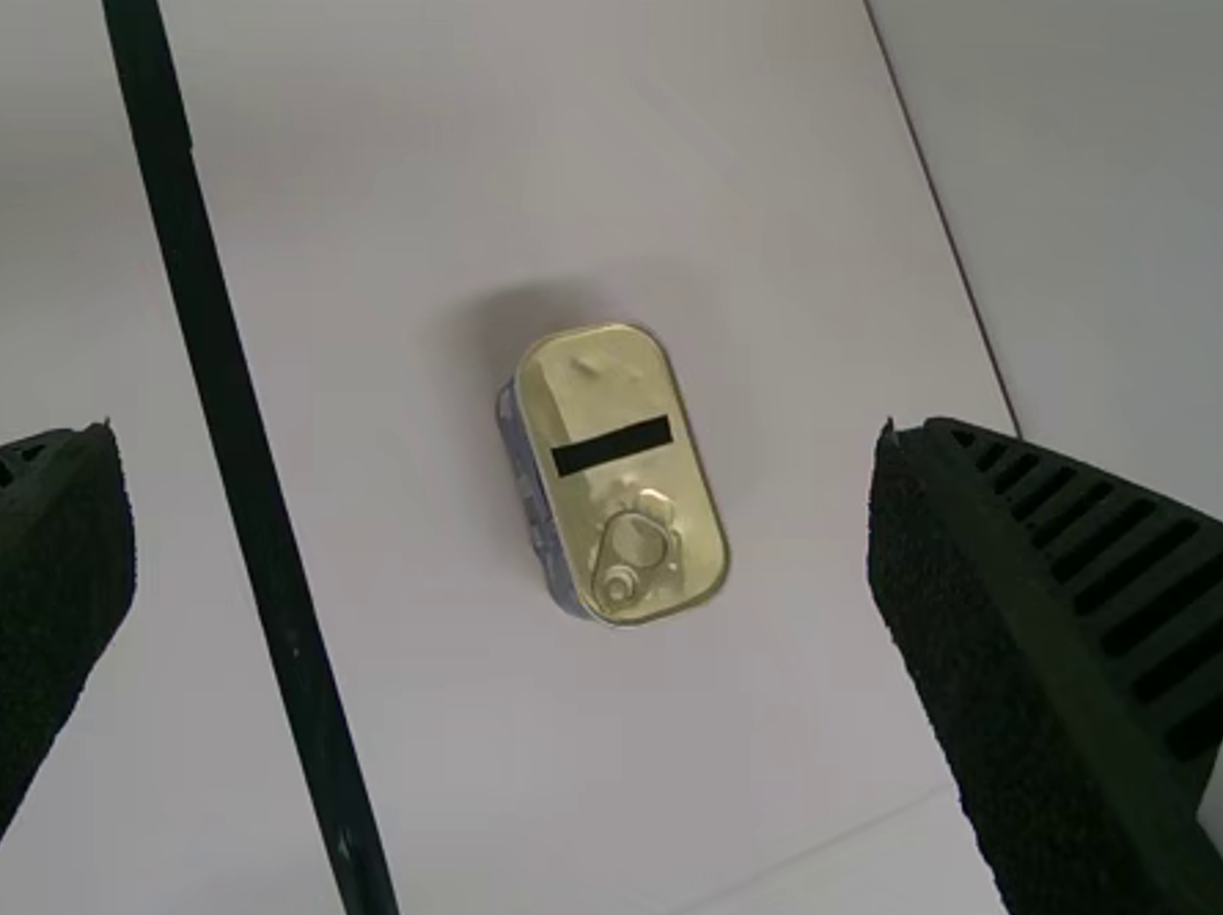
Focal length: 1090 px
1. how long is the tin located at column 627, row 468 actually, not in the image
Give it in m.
Around 0.101 m long.
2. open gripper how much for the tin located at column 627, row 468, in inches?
About 2.4 in.
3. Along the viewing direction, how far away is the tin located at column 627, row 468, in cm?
36.5 cm.
